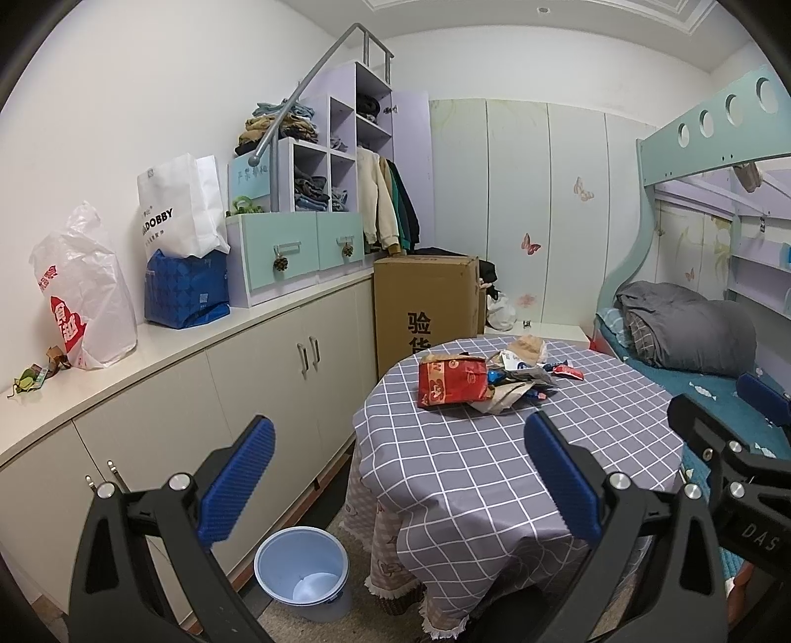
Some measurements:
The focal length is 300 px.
Physically, the red snack bag located at column 446, row 378 is about 106mm in length.
The red snack bag located at column 446, row 378 measures 73mm across.
The depth of the red snack bag located at column 446, row 378 is 448mm.
Of the cardboard box located at column 426, row 300 and the light blue trash bin, the one farther from the camera is the cardboard box.
